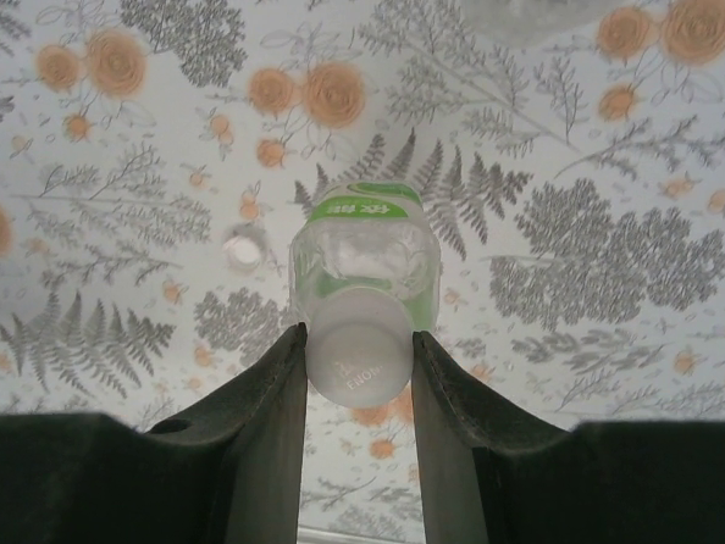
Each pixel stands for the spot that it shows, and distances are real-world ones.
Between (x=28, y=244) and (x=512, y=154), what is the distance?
36.5 cm

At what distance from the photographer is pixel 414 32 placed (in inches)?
11.45

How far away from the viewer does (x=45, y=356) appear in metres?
0.407

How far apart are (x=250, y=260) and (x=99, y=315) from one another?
0.141m

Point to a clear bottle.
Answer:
[536, 4]

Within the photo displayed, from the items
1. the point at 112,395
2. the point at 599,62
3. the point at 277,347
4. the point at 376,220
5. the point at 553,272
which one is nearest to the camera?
the point at 277,347

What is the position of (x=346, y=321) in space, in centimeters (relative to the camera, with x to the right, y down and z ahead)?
(-0.5, 1.4, 13.8)

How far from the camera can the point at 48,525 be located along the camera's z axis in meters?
0.032

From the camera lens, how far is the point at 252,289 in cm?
36.2

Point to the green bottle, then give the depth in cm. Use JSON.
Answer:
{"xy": [365, 248], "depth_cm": 16.7}

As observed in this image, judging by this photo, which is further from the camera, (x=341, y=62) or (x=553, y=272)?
(x=553, y=272)

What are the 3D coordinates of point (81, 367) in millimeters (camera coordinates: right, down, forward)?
(-239, 81, 406)

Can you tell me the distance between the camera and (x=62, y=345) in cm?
40.0

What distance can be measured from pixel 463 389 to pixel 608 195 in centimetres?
26.7

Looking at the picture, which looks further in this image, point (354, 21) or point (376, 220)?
point (354, 21)

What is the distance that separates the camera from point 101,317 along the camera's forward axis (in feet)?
1.268

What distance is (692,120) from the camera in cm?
28.8

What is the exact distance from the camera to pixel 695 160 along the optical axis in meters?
0.296
